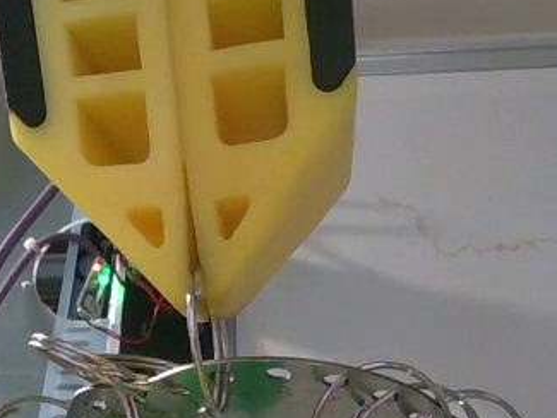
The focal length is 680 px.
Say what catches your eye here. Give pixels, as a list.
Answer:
- ring [203,350]
- keyring [383,393]

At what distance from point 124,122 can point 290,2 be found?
2.9 cm

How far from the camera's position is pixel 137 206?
0.306 ft

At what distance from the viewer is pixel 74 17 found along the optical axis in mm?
93

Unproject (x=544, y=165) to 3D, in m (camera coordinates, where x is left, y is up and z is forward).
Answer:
(-0.209, 0.034, 0.566)

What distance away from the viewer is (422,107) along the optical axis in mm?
609

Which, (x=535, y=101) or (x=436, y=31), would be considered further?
(x=436, y=31)

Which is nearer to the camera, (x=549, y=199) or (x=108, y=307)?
(x=108, y=307)

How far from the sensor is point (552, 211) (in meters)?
0.534

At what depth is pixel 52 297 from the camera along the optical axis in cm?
47.1

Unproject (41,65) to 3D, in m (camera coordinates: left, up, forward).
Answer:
(0.034, 0.020, 0.094)

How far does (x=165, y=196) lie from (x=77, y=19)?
0.091 ft

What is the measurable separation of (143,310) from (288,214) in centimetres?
37.8

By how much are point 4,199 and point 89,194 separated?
47.7 cm

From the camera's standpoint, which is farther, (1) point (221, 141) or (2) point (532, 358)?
(2) point (532, 358)

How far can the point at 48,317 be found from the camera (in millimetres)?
461

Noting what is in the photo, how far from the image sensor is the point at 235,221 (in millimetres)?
97

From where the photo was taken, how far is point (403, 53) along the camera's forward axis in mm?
674
